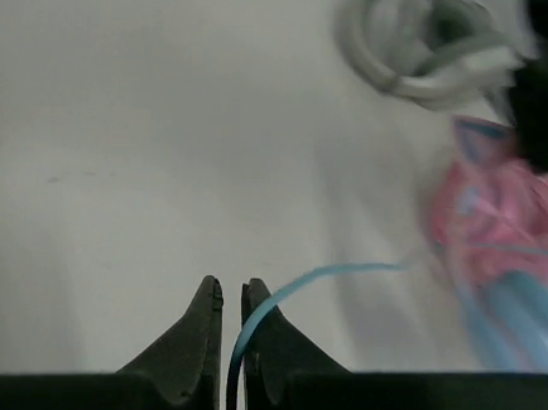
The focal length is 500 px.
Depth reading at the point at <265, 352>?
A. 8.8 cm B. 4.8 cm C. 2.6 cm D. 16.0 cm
A
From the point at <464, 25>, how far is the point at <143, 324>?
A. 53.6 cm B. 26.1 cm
A
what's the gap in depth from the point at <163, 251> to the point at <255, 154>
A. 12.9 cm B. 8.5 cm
B
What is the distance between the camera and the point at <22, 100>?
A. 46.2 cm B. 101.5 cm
A
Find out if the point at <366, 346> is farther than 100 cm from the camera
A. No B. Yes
A
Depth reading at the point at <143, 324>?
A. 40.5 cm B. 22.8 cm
A
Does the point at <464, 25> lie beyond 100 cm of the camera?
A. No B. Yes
A
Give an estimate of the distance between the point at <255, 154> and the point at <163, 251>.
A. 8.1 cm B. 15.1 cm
B
